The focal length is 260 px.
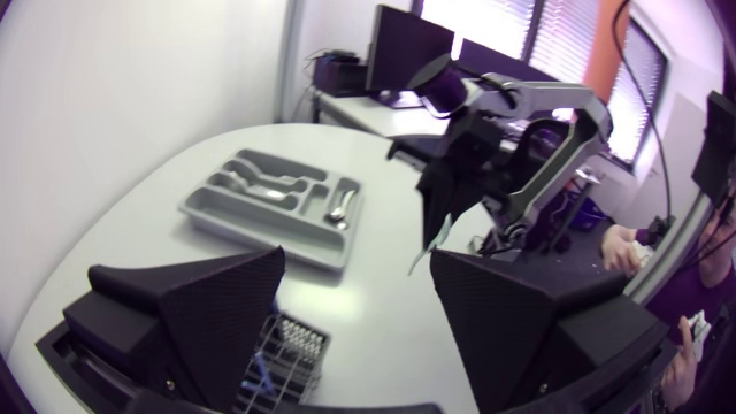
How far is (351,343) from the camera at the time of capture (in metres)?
0.350

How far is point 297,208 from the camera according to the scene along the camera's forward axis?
0.519 metres

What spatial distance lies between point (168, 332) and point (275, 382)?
0.733 feet

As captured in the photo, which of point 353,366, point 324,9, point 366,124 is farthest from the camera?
point 324,9

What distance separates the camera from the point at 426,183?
275 mm

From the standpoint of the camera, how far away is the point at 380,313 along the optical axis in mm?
404

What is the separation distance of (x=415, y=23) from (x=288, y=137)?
944 millimetres

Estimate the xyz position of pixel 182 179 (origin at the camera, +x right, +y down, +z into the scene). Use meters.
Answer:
(-0.472, -0.021, 0.591)

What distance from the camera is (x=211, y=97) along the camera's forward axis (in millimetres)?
812

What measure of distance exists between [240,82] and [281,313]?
1010 millimetres

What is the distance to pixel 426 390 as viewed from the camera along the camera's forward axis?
29.2 centimetres

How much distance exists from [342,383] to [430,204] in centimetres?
27.8

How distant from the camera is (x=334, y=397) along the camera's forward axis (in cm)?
27.2

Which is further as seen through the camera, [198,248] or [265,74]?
[265,74]

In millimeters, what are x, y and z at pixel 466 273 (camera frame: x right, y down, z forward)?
(37, 29, 79)

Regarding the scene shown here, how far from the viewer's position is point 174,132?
67.3cm
